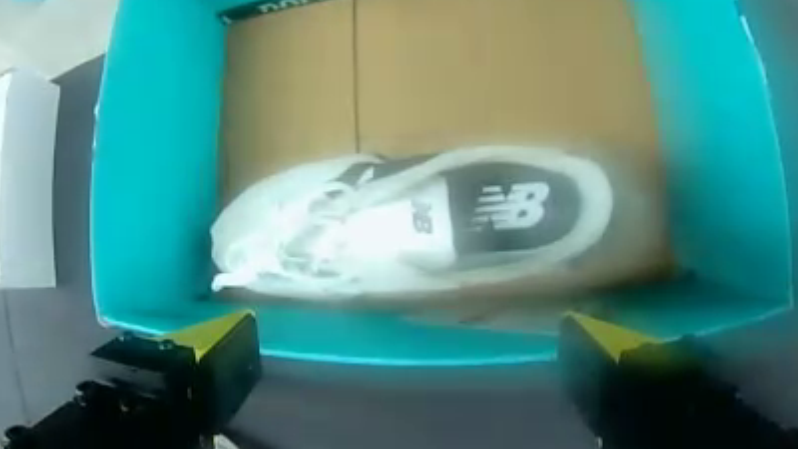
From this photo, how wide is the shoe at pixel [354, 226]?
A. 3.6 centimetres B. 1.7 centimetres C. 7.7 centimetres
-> C
